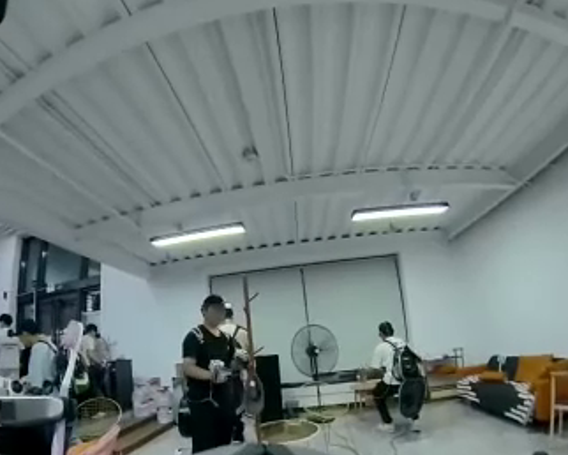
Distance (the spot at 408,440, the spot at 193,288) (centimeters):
413.0
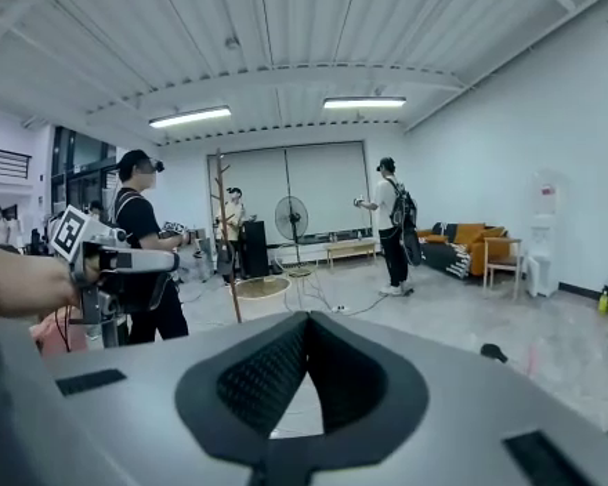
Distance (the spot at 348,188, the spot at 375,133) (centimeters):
139.0
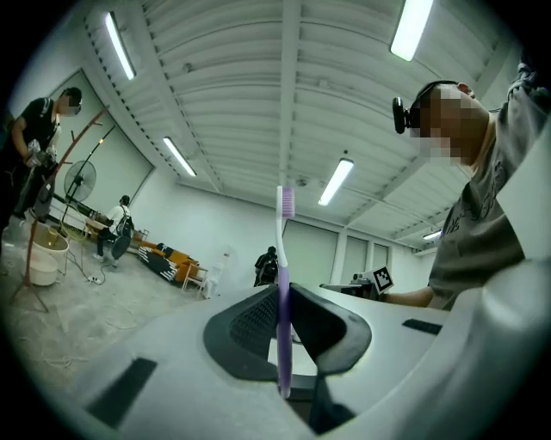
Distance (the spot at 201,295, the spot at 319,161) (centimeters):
369.4
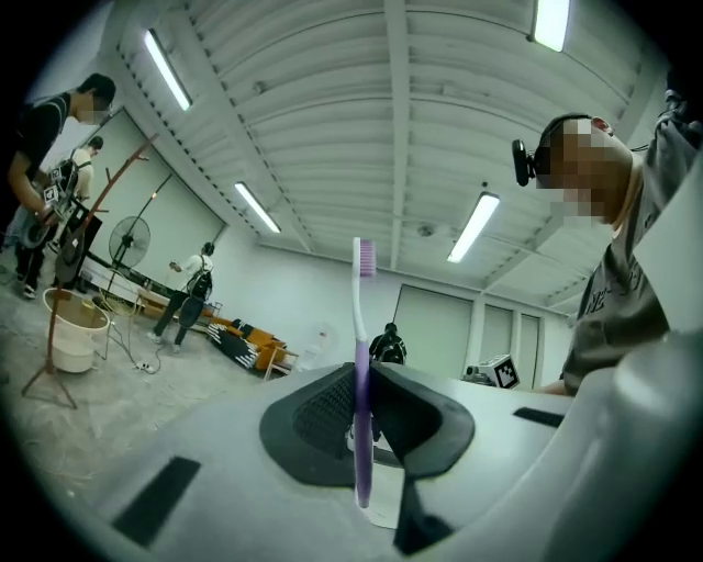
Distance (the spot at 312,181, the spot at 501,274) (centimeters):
335.2
